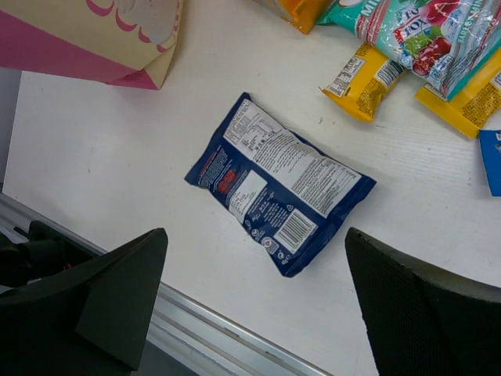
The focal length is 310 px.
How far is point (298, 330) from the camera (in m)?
0.354
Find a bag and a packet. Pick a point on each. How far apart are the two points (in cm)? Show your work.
Bag: at (89, 39), depth ≈ 33.4 cm
Packet: at (291, 195), depth ≈ 31.5 cm
Offset in the image plane ≈ 27.8 cm
Depth offset = 33.4 - 31.5 = 1.9 cm
Total distance = √(offset in the image plane² + depth offset²) = √(27.8² + 1.9²) = 27.9 cm
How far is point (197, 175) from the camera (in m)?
0.382
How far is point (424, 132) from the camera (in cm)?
30.1
